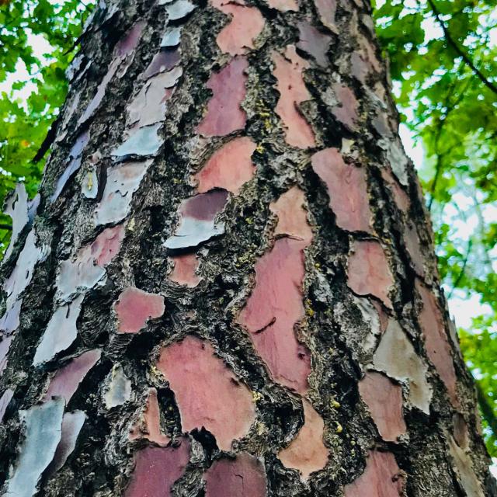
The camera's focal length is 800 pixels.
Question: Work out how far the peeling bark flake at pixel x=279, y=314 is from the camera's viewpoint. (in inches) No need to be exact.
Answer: 31 inches

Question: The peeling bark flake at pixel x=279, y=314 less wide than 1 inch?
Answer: No

